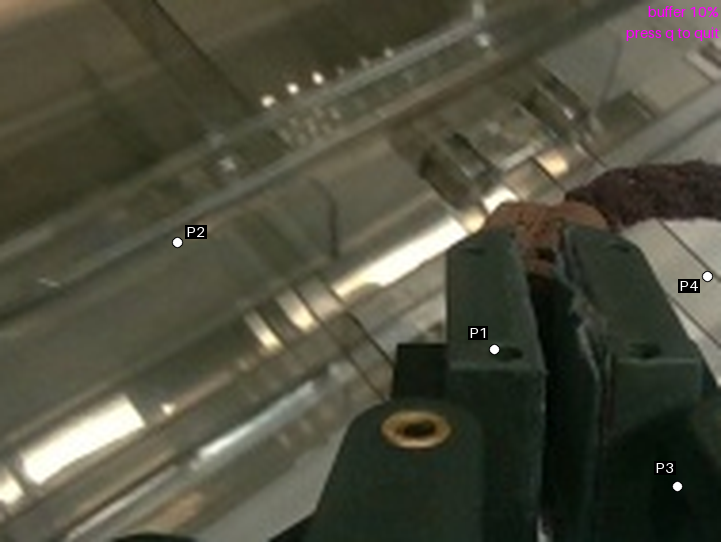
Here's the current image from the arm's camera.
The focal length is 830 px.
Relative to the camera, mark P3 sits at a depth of 2.9 inches.
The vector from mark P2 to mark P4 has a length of 6.9 inches.
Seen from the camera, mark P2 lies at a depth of 4.8 inches.
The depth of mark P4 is 9.4 inches.
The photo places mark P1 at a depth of 3.2 inches.
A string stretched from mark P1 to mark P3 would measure 0.8 inches.
